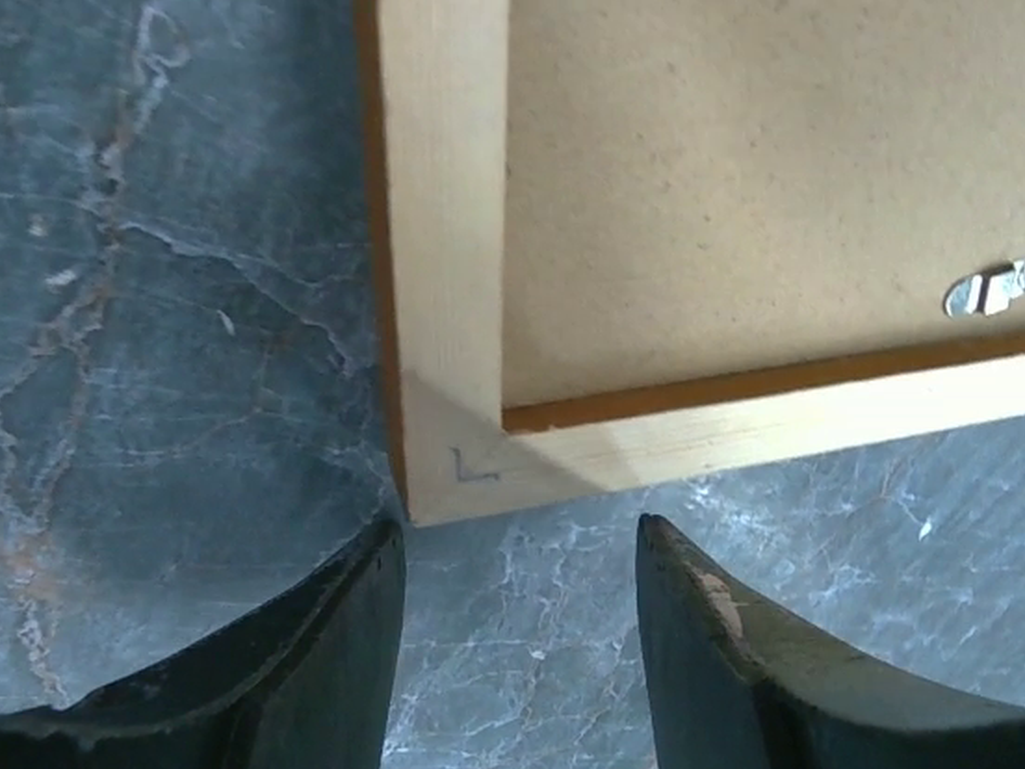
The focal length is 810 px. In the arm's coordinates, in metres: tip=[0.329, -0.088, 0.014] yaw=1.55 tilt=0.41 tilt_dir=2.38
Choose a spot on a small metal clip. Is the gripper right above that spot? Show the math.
Small metal clip: pixel (985, 290)
Spot straight below the gripper: (502, 505)
Gap right in the picture ~ 0.091 m
Gap up in the picture ~ 0.038 m
Picture right, in the arm's axes = (cos(yaw), sin(yaw)) = (cos(1.55), sin(1.55)) = (0.021, 1.000)
Picture up, in the arm's axes = (-sin(yaw), cos(yaw)) = (-1.000, 0.021)
Move = gap right * picture right + gap up * picture up = 0.091 * (0.021, 1.000) + 0.038 * (-1.000, 0.021) = (-0.036, 0.092) m
New position = tip + move = (0.329, -0.088) + (-0.036, 0.092) = (0.293, 0.004) m
Length of the move = sqrt((-0.036)**2 + 0.092**2) = 0.099 m
Lined up (within 0.02 m)? 0.099 >= 0.02, so no
